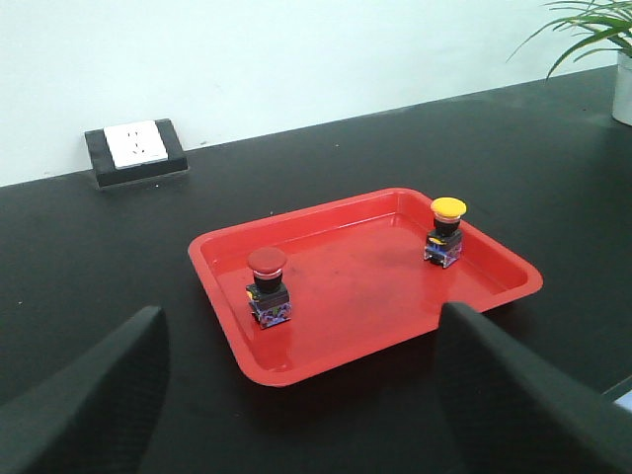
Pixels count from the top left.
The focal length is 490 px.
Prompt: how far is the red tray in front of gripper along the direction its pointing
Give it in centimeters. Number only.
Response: 37.0

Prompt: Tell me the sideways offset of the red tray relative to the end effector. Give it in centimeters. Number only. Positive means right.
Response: 7.3

